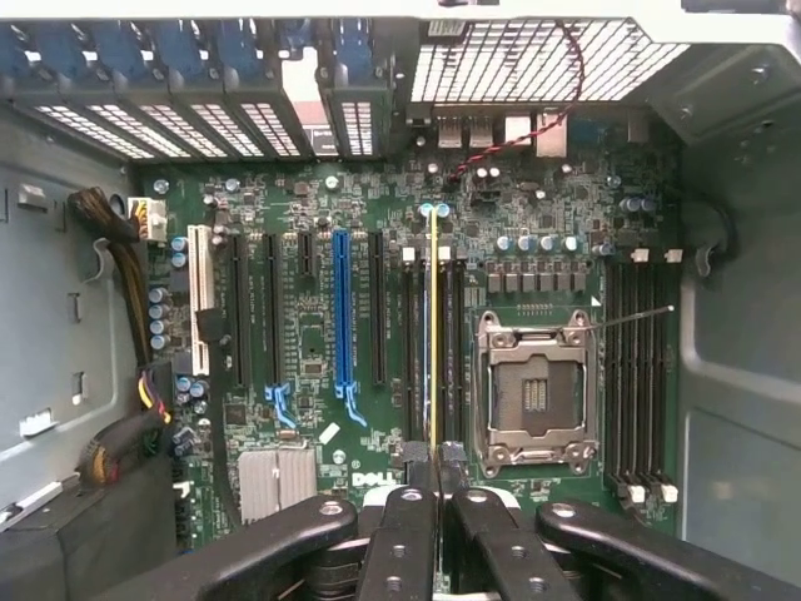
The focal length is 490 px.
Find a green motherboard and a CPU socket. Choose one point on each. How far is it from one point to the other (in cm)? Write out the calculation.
Green motherboard: at (548, 238), depth ~ 29.4 cm
CPU socket: at (535, 416), depth ~ 30.2 cm
Offset across the image ~ 10.8 cm
Depth offset = 30.2 - 29.4 = 0.8 cm
Distance = sqrt(offset across the image**2 + depth offset**2) = sqrt(10.8**2 + 0.8**2) = 10.8 cm
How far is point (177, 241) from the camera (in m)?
0.284
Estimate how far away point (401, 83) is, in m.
0.232
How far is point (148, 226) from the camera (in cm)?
26.8
